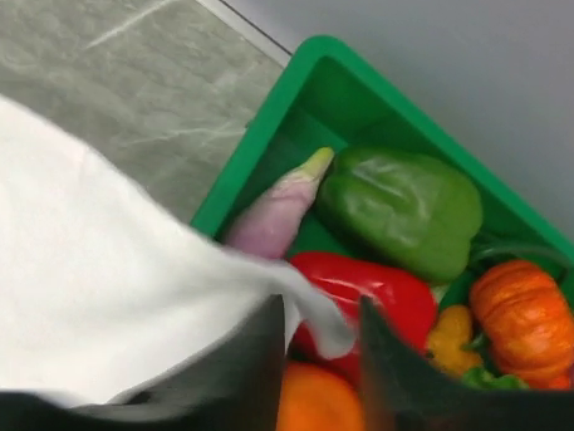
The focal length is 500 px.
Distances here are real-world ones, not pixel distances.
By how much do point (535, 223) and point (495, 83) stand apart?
0.334 feet

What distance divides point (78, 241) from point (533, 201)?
263mm

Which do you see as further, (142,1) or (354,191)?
(142,1)

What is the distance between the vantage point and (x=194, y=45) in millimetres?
295

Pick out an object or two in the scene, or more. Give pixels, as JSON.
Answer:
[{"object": "green tray", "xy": [304, 86]}]

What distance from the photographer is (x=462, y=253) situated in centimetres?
26.6

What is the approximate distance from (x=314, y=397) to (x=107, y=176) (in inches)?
5.55

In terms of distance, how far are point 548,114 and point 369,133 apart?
3.84 inches

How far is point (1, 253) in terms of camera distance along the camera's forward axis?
230mm

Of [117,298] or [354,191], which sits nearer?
[117,298]

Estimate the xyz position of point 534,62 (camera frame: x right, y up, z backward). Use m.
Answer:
(0.109, 0.068, -0.211)

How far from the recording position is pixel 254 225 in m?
0.259

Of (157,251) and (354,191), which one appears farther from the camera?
(354,191)

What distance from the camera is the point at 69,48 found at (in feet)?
0.887

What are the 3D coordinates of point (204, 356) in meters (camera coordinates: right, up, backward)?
(-0.016, -0.028, -0.097)

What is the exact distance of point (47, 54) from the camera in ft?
0.874

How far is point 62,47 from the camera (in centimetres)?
26.9

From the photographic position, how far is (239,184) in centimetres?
23.3
